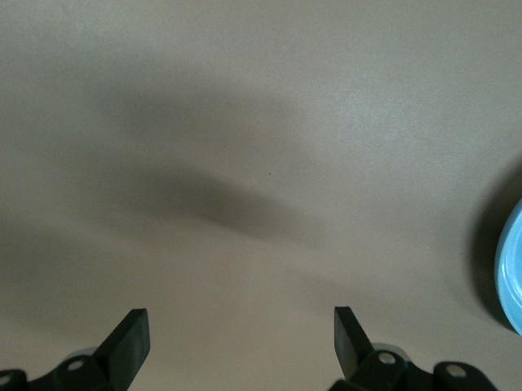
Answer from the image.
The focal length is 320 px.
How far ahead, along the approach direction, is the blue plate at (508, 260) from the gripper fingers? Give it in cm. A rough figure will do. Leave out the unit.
9
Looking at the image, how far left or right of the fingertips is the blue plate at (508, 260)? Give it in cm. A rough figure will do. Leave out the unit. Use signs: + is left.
-22
